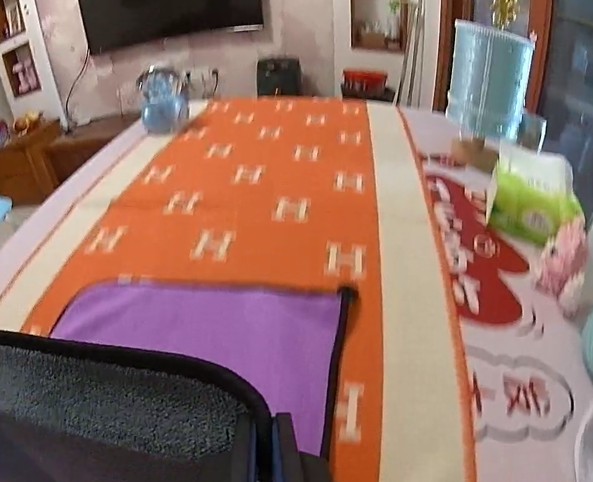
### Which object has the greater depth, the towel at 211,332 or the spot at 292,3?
The spot at 292,3 is deeper.

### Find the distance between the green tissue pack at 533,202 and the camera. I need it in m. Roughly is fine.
About 0.42 m.

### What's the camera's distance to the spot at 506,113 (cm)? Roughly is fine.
53 cm, roughly.

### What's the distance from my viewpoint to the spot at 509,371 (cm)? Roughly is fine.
That's 29 cm.

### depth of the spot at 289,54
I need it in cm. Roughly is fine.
Around 196 cm.

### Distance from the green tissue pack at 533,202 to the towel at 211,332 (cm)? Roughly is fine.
~42 cm

